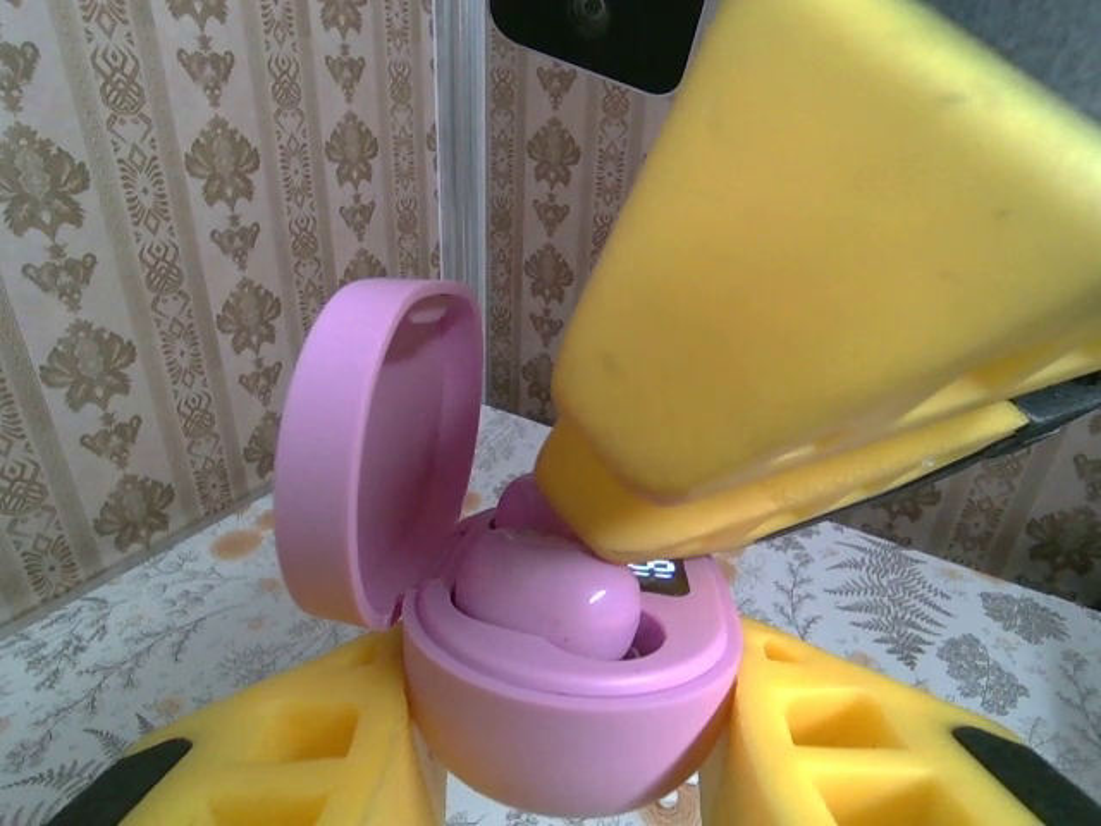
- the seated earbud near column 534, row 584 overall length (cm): 2.0
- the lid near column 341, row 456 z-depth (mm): 59
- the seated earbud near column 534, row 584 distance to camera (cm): 6.9
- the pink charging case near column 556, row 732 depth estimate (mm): 61
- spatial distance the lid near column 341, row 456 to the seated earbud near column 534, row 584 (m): 0.024
